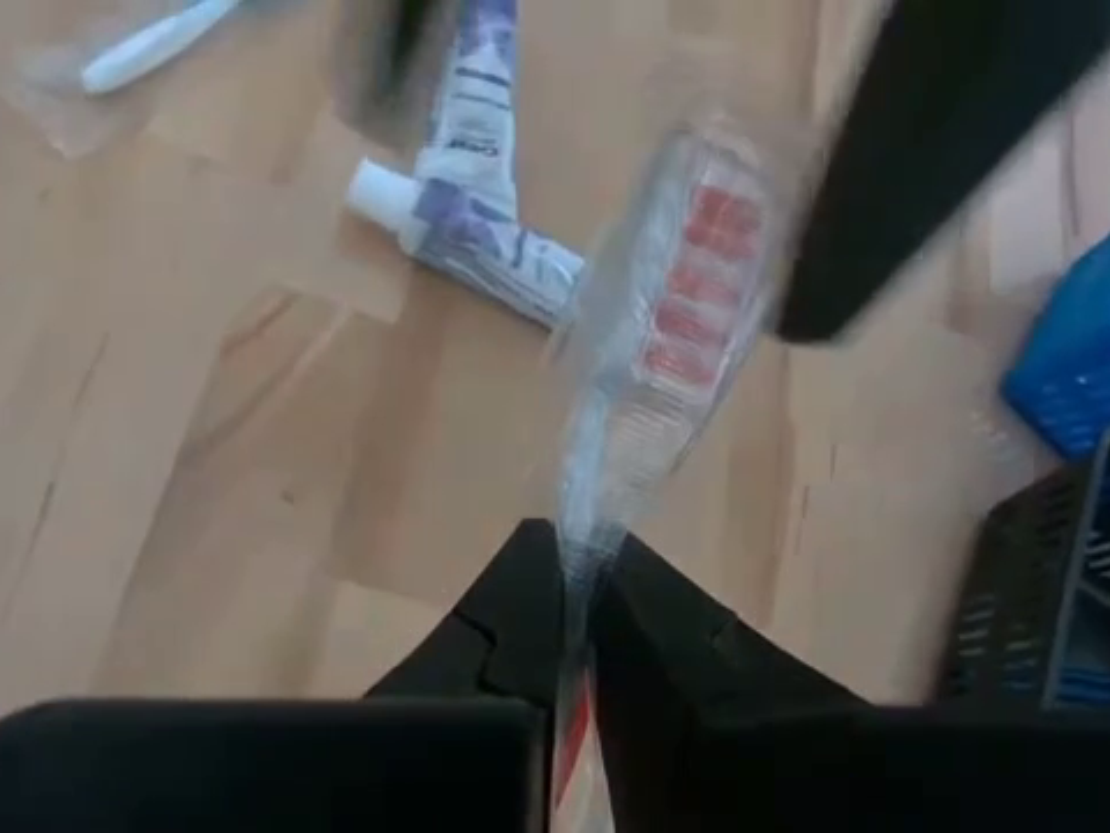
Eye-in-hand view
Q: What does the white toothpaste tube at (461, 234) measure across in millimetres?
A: around 25 mm
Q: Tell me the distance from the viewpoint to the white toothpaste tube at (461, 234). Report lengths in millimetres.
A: around 227 mm
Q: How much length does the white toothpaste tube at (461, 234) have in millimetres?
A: around 74 mm
